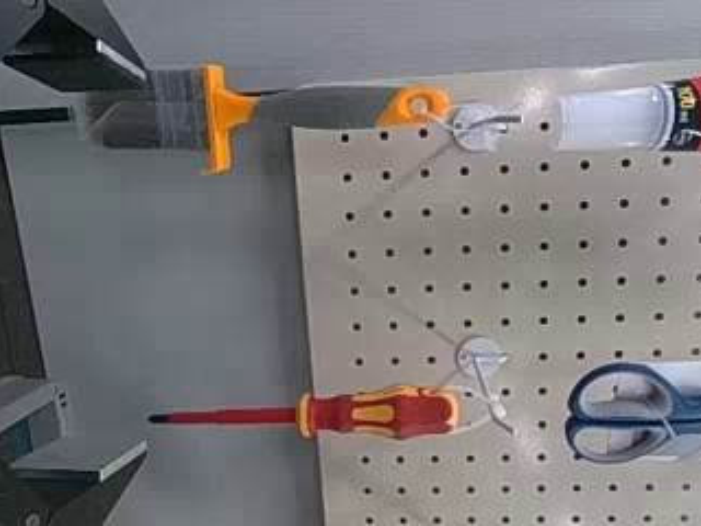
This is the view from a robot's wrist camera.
By my estimate, the surface at (90, 384) is 44.9 cm from the camera.
The camera depth at the surface at (250, 270) is 40.9 cm.
The estimated depth of the surface at (47, 117) from the camera is 40.0 cm.
Looking at the surface at (384, 272) and the surface at (596, 430), the camera sits closer to the surface at (596, 430).
The camera depth at the surface at (699, 272) is 33.5 cm.
Along the camera's viewing axis, the surface at (664, 226) is 33.2 cm out.
The 3D distance between the surface at (596, 430) and the surface at (47, 117) comes to 47.9 cm.
